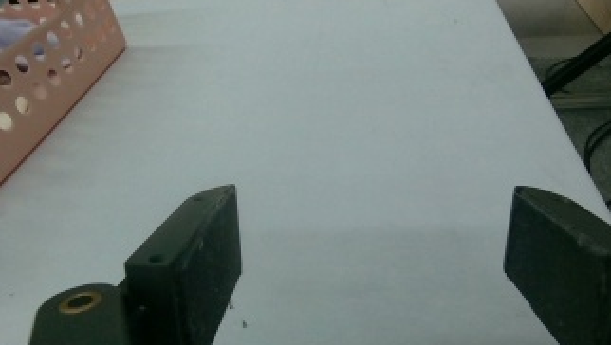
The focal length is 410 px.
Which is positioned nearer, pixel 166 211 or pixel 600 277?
pixel 600 277

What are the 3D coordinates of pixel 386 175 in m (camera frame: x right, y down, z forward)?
(0.036, 0.001, 0.179)

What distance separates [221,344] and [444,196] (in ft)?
0.331

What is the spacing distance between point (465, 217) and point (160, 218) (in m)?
0.128

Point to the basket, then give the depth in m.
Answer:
[25, 97], 0.235 m

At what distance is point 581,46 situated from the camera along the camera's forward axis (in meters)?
1.435

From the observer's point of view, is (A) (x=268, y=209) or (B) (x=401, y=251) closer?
(B) (x=401, y=251)

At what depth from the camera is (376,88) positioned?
0.760 feet

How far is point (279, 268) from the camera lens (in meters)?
0.154

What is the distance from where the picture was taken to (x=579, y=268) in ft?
0.227

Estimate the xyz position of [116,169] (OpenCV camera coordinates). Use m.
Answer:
(-0.094, -0.001, 0.216)

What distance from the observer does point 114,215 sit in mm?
191

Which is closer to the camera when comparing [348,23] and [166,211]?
[166,211]

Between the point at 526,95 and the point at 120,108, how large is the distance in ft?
0.760

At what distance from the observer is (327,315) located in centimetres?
13.6

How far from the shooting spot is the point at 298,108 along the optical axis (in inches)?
9.00

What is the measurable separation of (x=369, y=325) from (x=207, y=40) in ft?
0.834

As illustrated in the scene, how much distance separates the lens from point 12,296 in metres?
0.166
